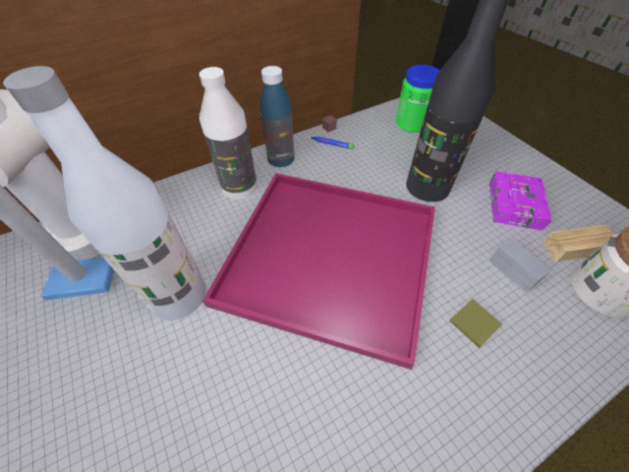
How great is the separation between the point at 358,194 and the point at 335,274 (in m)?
0.153

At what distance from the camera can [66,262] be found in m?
0.429

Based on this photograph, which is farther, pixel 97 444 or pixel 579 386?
pixel 579 386

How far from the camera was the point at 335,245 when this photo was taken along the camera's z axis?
506 millimetres

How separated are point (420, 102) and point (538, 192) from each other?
0.254 m

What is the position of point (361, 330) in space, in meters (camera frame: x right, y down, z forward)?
(0.059, 0.119, 0.424)

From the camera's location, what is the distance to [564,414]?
0.367m

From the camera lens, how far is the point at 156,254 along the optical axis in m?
0.340

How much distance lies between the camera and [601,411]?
3.984 ft

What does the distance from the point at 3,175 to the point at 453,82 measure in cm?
52.3

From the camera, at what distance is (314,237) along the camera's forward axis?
515 millimetres

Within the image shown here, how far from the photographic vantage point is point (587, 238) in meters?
0.482

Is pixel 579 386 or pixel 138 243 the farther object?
pixel 579 386

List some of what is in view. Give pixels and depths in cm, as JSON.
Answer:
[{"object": "block", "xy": [576, 242], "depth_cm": 47.8}, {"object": "jar", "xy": [415, 97], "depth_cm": 62.0}, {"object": "bottle", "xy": [227, 137], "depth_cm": 47.4}]

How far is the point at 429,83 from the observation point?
23.49 inches

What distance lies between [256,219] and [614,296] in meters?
0.482

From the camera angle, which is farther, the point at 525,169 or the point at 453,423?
the point at 525,169

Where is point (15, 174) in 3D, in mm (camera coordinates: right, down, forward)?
(-332, -68, 374)
